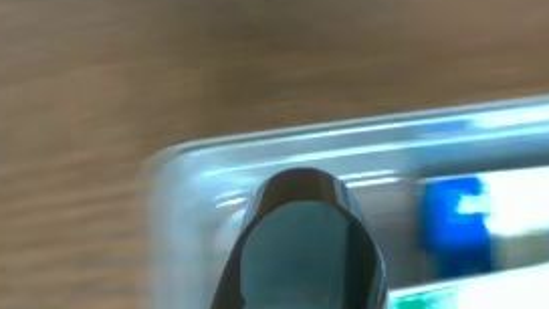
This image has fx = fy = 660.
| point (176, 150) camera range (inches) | 14.4 |
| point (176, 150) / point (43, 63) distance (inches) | 3.8 |
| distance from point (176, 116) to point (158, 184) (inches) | 1.6 |
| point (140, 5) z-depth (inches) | 15.3 |
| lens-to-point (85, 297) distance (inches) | 13.9 |
